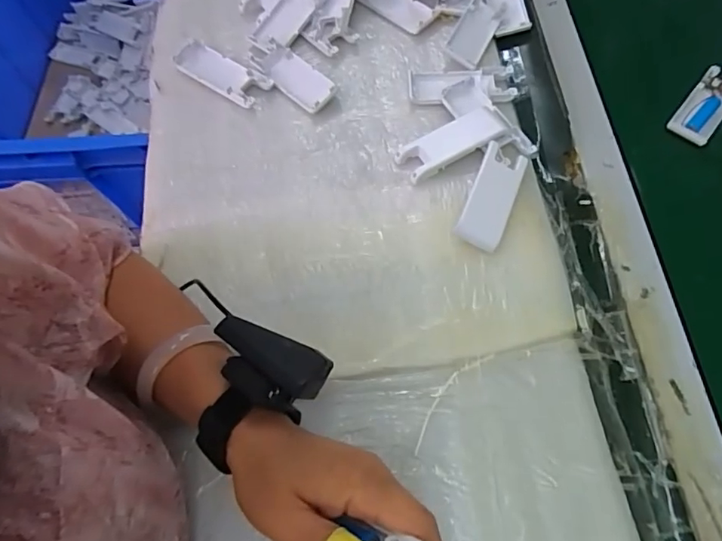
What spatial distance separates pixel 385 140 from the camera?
1.572 feet

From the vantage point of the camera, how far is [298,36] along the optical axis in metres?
0.541

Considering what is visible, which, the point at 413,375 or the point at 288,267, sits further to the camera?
the point at 288,267

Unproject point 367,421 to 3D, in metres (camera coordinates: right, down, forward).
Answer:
(0.005, 0.113, 0.377)

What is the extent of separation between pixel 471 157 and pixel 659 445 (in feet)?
0.923

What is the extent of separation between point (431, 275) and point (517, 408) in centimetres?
12.4

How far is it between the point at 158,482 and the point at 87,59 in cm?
88.0

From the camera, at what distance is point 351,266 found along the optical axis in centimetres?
42.4

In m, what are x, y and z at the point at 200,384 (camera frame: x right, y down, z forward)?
(-0.105, 0.075, 0.336)

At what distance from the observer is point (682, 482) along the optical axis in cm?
34.4

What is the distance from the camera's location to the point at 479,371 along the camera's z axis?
1.256 ft

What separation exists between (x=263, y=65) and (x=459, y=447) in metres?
0.412

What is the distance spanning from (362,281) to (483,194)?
13.0 cm

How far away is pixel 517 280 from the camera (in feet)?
1.336

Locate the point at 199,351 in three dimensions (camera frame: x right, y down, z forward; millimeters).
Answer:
(-105, 53, 336)

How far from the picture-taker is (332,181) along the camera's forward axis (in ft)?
1.509

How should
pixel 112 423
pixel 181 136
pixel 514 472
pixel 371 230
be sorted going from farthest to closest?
pixel 181 136
pixel 371 230
pixel 514 472
pixel 112 423

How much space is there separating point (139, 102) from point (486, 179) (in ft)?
2.017

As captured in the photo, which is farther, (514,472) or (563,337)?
(563,337)

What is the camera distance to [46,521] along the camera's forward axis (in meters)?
0.234

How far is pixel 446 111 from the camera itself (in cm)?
48.8

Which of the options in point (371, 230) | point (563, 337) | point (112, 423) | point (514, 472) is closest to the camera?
point (112, 423)

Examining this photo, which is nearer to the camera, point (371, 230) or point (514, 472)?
point (514, 472)
